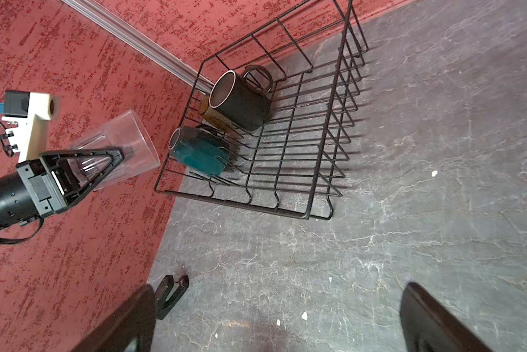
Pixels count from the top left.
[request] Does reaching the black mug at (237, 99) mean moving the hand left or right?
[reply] Left.
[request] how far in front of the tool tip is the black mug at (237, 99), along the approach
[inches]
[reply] 17.1 inches.
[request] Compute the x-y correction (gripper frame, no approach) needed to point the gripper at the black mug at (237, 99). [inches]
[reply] Left: 2.9 inches, then down: 2.4 inches.
